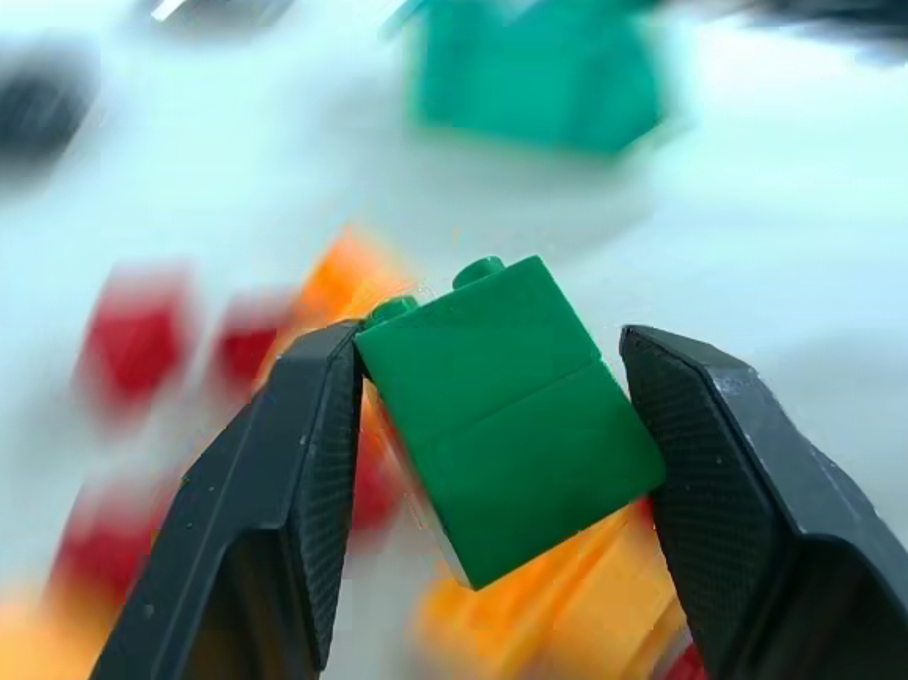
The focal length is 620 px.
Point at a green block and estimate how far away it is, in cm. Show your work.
Pixel: (527, 443)
Edges: (451, 294), (571, 534)
Size in the image = sqrt((571 - 451)^2 + (534 - 294)^2) = 268 px
Real size: about 3.9 cm
Distance = focal length * real size / size in the image = 620 * 3.9 / 268 = 9.0 cm
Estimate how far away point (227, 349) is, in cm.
22.3
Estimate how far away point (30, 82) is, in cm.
37.4
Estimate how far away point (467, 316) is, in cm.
9.5
